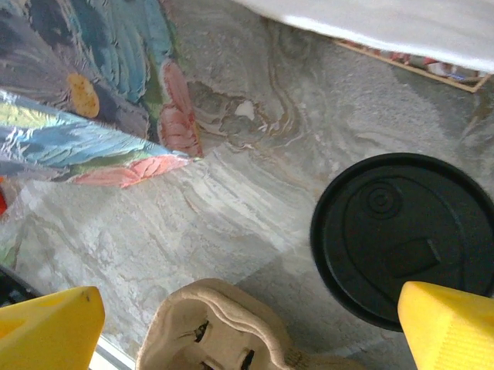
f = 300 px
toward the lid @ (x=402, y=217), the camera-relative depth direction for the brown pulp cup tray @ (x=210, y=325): closer
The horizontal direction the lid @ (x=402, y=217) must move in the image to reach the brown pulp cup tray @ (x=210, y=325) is left.
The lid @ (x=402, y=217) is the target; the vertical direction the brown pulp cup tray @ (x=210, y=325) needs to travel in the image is up.
